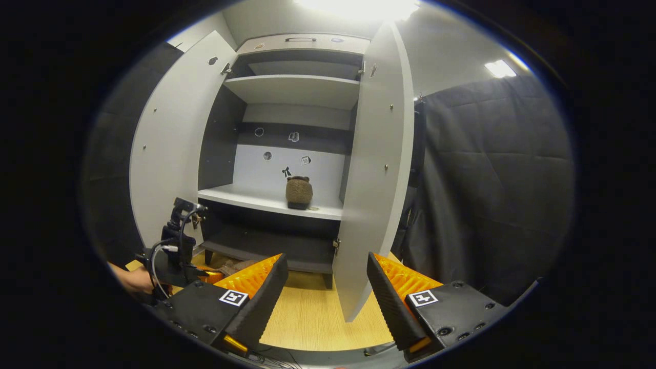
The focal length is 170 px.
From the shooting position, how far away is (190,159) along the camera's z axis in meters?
0.341

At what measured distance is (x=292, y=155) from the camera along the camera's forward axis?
0.672 meters

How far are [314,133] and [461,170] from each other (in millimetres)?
821

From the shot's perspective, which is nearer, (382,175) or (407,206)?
(382,175)

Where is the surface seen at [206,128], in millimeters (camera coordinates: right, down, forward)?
(-386, -214, 384)

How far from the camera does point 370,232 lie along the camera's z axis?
225 millimetres

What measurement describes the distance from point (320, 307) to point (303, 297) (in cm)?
6.5

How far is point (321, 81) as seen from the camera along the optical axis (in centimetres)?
40.8

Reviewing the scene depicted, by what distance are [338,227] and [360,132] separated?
0.310 m

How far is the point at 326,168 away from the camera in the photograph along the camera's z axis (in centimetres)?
68.9

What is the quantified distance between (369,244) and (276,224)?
559 mm

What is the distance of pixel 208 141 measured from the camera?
0.415m

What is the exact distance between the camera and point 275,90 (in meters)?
0.475

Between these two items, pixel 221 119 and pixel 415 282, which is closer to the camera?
pixel 415 282

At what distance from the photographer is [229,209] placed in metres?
0.641

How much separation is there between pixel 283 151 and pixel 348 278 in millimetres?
589

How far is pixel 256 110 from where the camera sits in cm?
62.4

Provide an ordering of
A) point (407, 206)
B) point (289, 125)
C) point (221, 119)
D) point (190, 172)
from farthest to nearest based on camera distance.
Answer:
point (407, 206), point (289, 125), point (221, 119), point (190, 172)

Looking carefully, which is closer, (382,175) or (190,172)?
(382,175)

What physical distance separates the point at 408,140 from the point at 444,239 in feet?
3.064

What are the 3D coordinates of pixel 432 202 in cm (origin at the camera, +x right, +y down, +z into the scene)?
(67.4, 10.3, 89.5)

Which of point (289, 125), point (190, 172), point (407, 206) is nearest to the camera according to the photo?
point (190, 172)

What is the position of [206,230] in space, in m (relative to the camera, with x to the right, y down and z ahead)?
(-0.426, 0.168, 0.441)
